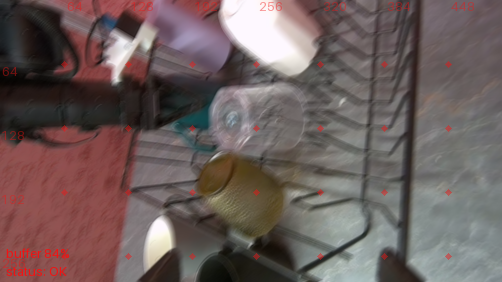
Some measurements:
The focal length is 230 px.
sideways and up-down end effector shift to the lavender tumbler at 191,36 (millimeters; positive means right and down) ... [-136, -42]
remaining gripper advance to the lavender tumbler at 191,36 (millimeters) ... 360
